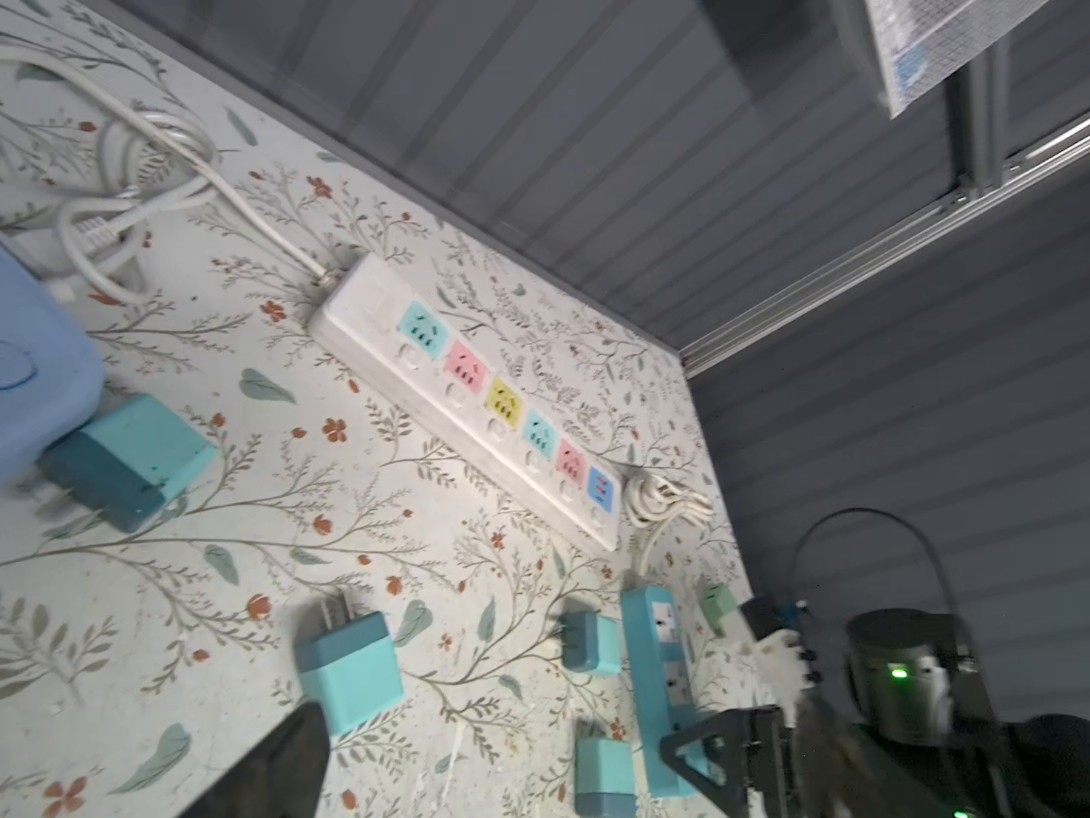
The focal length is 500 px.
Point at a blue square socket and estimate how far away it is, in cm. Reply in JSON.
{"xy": [419, 325], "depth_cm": 37.2}
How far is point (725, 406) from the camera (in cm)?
88.0
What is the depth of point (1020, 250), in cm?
64.2
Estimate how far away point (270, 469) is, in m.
0.284
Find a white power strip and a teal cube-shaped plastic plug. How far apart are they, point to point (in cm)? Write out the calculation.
White power strip: at (375, 322), depth: about 34.0 cm
Teal cube-shaped plastic plug: at (591, 633), depth: about 39.5 cm
Difference across the image: about 26.5 cm
Depth difference = 39.5 - 34.0 = 5.5 cm
Straight-line distance = sqrt(difference across the image^2 + depth difference^2) = sqrt(26.5^2 + 5.5^2) = 27.1 cm
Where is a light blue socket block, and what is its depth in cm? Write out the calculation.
Location: (349, 676)
Edge pixels: (333, 631), (372, 717)
Size in the image = sqrt((372 - 333)^2 + (717 - 631)^2) = 94 px
True size: about 4.5 cm
Depth = focal length * true size / size in the image = 500 * 4.5 / 94 = 23.9 cm
